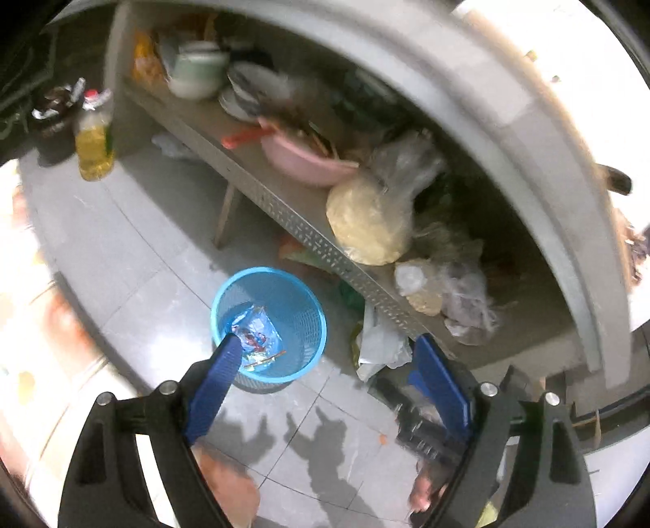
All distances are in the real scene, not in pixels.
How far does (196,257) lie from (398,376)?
2.279ft

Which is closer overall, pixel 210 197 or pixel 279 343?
pixel 279 343

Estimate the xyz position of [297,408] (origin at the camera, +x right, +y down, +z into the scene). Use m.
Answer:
(-0.078, 0.384, 0.633)

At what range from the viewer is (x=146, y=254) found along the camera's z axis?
602 mm

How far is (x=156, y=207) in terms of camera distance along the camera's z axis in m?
0.673

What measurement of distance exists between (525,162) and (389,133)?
1.438ft

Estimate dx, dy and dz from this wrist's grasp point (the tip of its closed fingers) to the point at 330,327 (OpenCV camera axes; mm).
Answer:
(18, 143, 676)

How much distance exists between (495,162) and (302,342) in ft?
1.729

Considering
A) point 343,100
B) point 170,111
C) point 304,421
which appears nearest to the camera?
point 170,111

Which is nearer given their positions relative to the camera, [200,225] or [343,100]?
[343,100]

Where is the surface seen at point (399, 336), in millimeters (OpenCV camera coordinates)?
(188, 160, 602)

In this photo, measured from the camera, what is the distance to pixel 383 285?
48.0 cm

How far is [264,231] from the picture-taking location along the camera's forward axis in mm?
850

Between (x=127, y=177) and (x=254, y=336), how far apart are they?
746mm

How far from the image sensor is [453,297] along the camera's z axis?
497 millimetres

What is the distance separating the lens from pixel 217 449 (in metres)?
0.474

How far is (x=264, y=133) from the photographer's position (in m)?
0.378

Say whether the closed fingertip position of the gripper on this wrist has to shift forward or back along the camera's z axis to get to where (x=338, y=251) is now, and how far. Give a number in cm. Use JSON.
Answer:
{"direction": "forward", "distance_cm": 33.7}

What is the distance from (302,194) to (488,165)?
1.178 ft

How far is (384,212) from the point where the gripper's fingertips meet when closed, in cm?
36.4

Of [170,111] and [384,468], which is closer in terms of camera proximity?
[170,111]

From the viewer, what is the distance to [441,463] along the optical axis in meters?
0.149

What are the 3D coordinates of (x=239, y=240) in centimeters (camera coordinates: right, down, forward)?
(-28.1, -10.7, 78.4)

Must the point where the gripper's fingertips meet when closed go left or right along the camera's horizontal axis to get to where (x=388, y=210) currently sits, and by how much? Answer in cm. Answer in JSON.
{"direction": "right", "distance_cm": 11.8}

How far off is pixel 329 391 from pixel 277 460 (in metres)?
0.269

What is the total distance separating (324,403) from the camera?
2.223 ft

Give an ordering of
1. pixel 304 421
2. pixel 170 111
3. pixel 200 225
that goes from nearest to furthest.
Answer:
pixel 170 111
pixel 304 421
pixel 200 225
